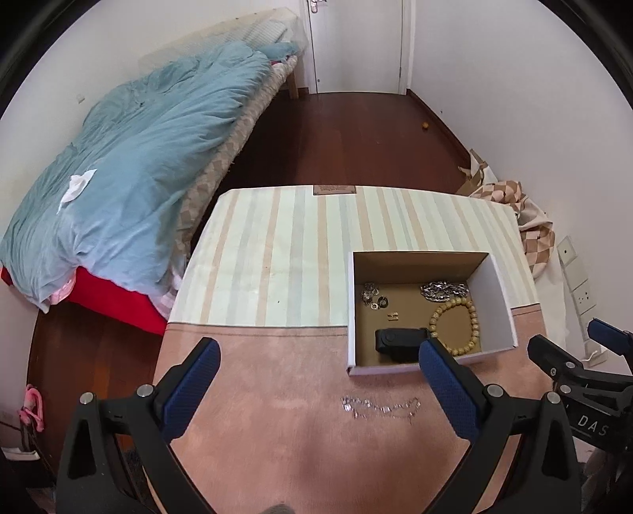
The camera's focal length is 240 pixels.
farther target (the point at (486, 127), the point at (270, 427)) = The point at (486, 127)
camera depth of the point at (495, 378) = 225 millimetres
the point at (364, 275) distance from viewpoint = 292 millimetres
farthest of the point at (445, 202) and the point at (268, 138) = The point at (268, 138)
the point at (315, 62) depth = 1591 millimetres
